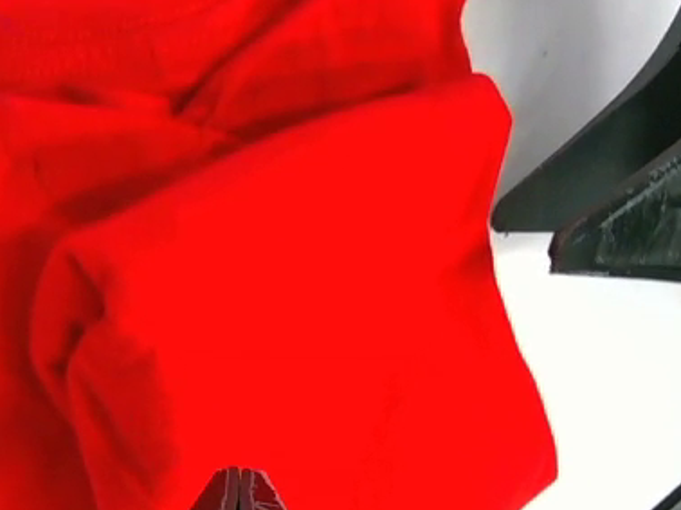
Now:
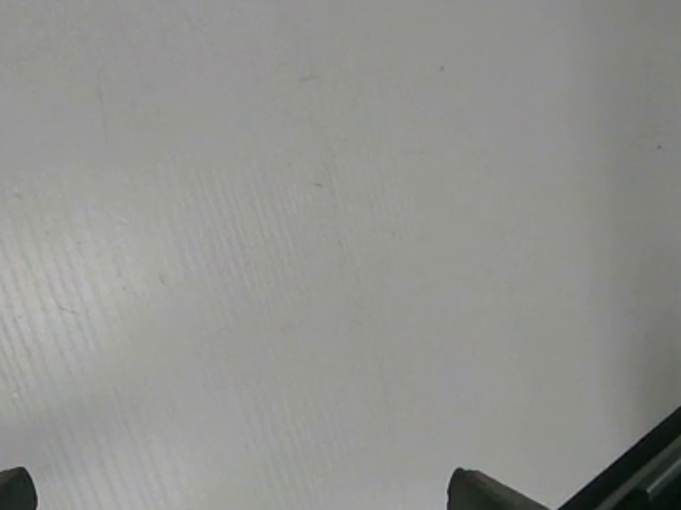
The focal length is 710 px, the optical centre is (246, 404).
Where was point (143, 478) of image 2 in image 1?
out of view
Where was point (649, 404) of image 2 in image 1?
out of view
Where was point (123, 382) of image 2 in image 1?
hidden
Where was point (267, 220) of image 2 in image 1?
hidden
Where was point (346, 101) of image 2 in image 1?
hidden
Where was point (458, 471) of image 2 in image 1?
on the gripper
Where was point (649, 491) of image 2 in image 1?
out of view
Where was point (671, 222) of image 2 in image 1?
out of view
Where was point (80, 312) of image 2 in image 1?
hidden
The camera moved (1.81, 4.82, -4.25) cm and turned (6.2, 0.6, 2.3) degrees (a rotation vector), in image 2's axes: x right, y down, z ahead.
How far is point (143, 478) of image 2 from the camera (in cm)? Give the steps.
Same point in image 1: out of view, so can't triangulate
Depth ≈ 26.7 cm
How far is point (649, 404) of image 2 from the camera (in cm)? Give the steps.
Same point in image 1: out of view, so can't triangulate
Depth ≈ 48.5 cm
